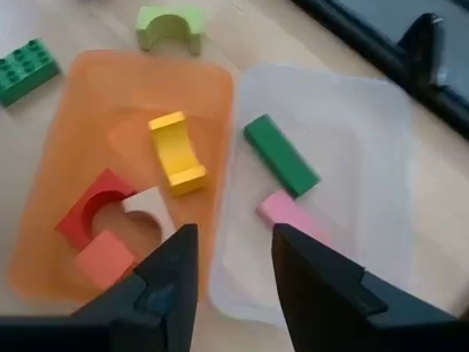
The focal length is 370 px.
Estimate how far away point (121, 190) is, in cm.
28.8
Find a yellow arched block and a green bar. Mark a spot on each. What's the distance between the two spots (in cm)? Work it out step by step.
Yellow arched block: pixel (176, 152), depth ≈ 30.7 cm
Green bar: pixel (279, 155), depth ≈ 31.8 cm
Offset in the image plane ≈ 8.8 cm
Depth offset = 31.8 − 30.7 = 1.1 cm
Total distance = √(offset in the image plane² + depth offset²) = √(8.8² + 1.1²) = 8.9 cm
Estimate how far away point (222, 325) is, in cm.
28.8
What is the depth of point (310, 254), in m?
0.083
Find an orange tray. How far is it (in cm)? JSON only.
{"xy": [58, 197], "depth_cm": 29.3}
